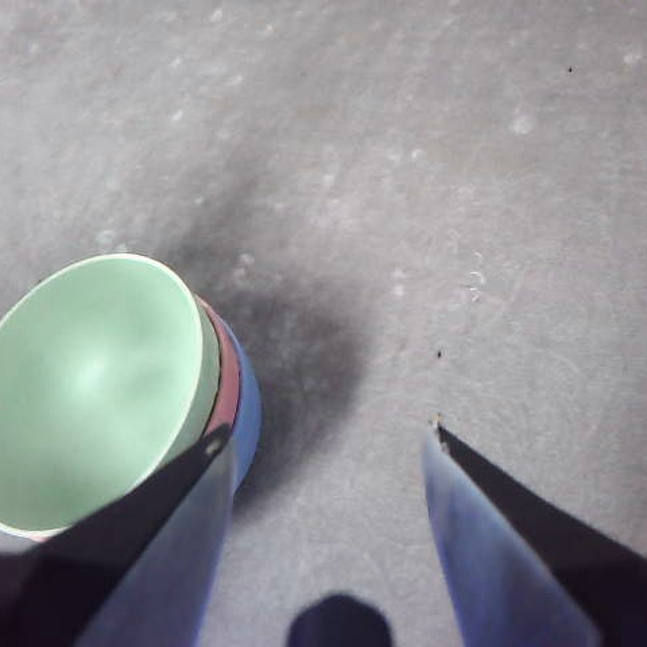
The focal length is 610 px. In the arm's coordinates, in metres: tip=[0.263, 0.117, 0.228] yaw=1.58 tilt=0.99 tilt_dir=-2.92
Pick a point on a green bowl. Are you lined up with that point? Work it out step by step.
Green bowl: pixel (90, 387)
Where the gripper would land if it went straight down: (454, 602)
Error right in the image: about -0.197 m
Error up in the image: about 0.115 m
Image right, in the arm's axes = (cos(yaw), sin(yaw)) = (cos(1.58), sin(1.58)) = (-0.009, 1.000)
Image up, in the arm's axes = (-sin(yaw), cos(yaw)) = (-1.000, -0.009)
Move = error right * image right + error up * image up = -0.197 * (-0.009, 1.000) + 0.115 * (-1.000, -0.009) = (-0.113, -0.198) m
New position = tip + move = (0.263, 0.117) + (-0.113, -0.198) = (0.150, -0.081) m
Distance to move = sqrt((-0.113)^2 + (-0.198)^2) = 0.228 m
Lined up (within 0.02 m)? 0.228 >= 0.02, so no
